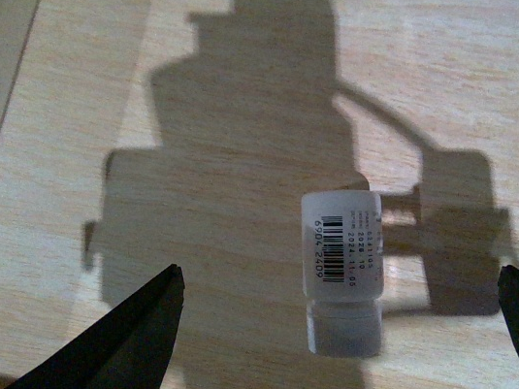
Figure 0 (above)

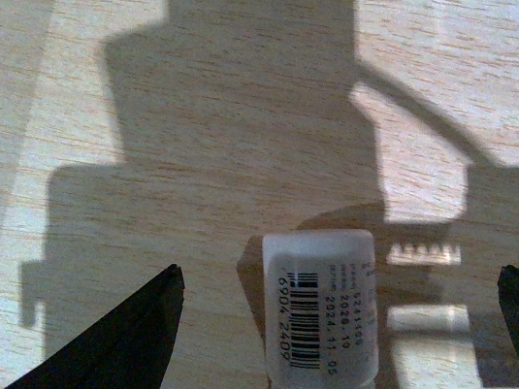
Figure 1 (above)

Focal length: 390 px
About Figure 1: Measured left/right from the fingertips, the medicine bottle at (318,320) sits 0.5 cm to the left.
